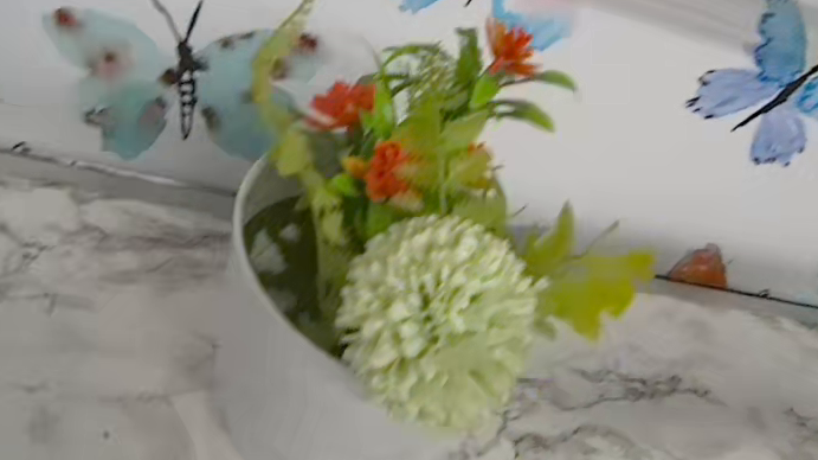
(1) is the pale pompom bloom thinner than 3.1 cm across
[A] No [B] Yes
Solution: [A]
(2) Identify the one closer to the camera: the pale pompom bloom or the white pot.
[A] the white pot [B] the pale pompom bloom
Solution: [B]
